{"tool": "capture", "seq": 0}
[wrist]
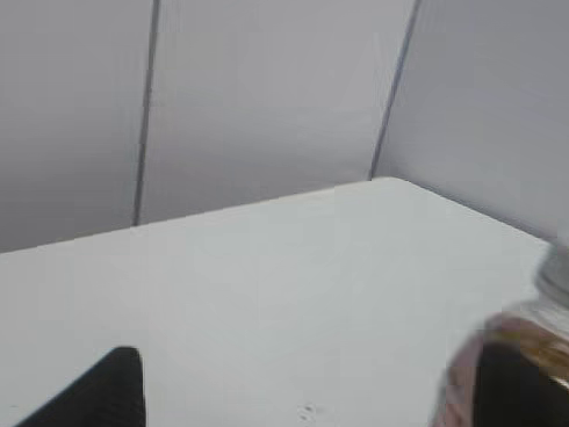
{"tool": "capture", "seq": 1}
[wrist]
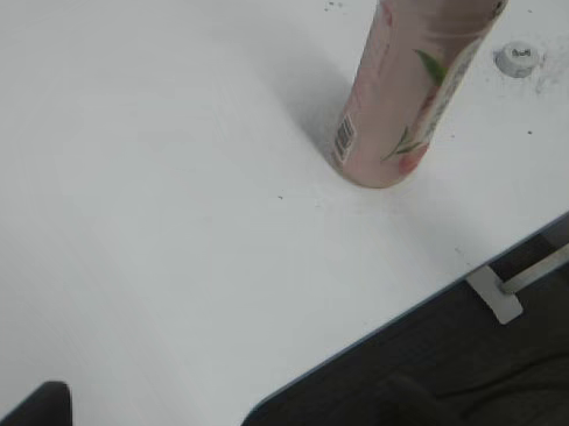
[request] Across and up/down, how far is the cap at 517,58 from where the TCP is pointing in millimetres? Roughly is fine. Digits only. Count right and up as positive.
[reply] [225, 56]
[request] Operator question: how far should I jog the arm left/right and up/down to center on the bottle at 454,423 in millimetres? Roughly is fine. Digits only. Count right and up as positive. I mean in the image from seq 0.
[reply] [48, -52]
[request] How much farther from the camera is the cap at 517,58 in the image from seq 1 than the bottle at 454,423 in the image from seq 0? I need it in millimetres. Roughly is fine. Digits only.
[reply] 251
